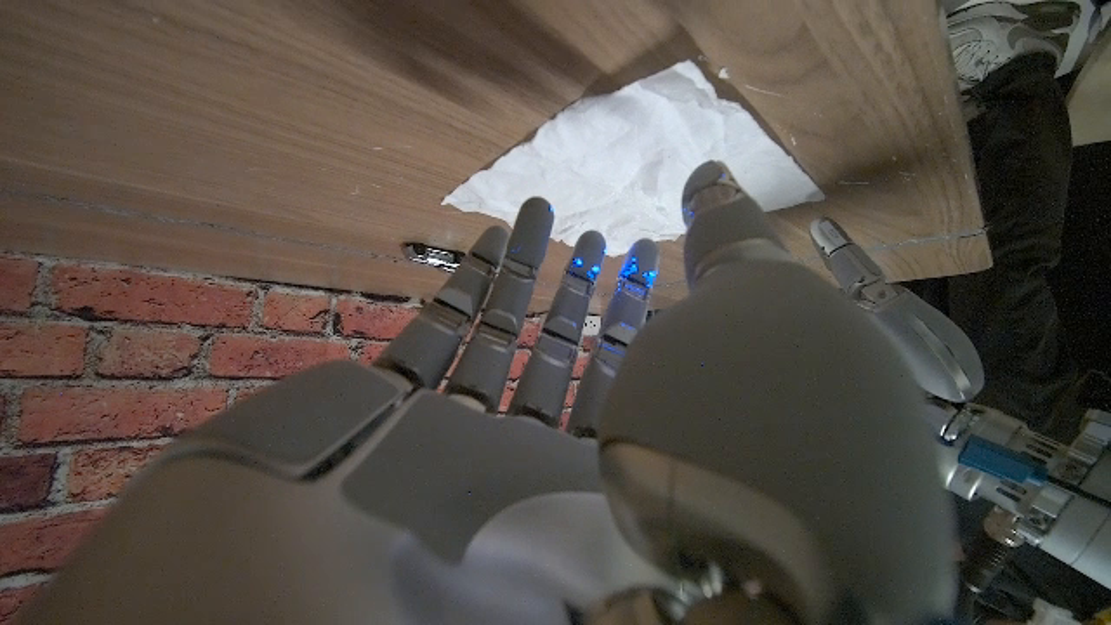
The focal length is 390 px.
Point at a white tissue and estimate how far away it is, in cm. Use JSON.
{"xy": [608, 162], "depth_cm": 22.8}
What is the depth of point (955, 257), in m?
0.426
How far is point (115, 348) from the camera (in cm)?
49.2
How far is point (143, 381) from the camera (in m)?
0.507
